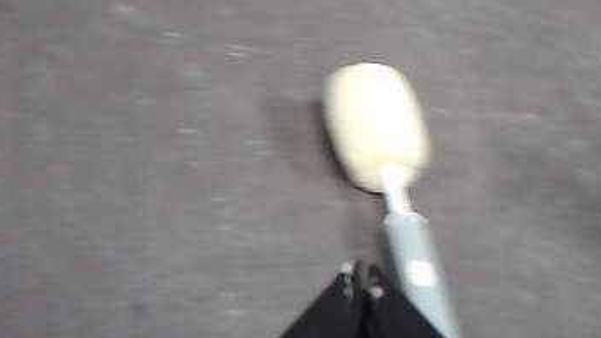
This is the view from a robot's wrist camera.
<question>How far ahead of the fingertips is the grey handle, measured along the gripper's pointing direction? Round it. Don't use digits.</question>
<answer>twenty-six centimetres</answer>
<question>Does aligning the hand with the grey handle involve moving right?</question>
<answer>yep</answer>
